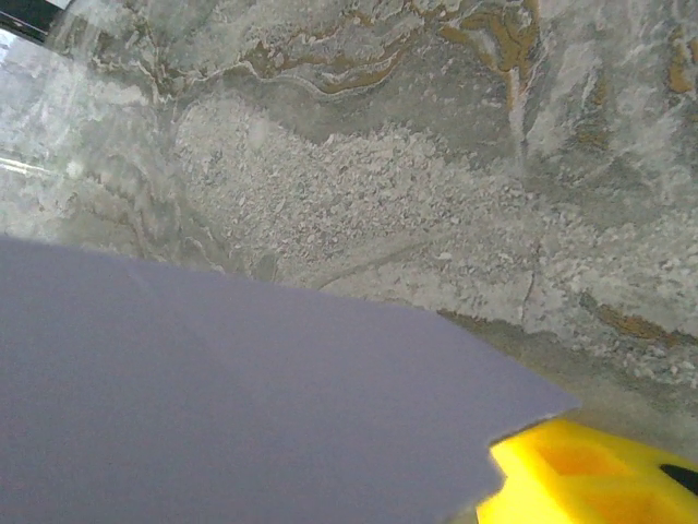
Of the two, pixel <207, 24> and pixel <668, 262>, the one nearest the camera is pixel <668, 262>.
Taking depth into account, pixel <627, 142> and pixel <207, 24> are 19cm apart.
The camera sees pixel <244, 227> at a depth of 16cm.
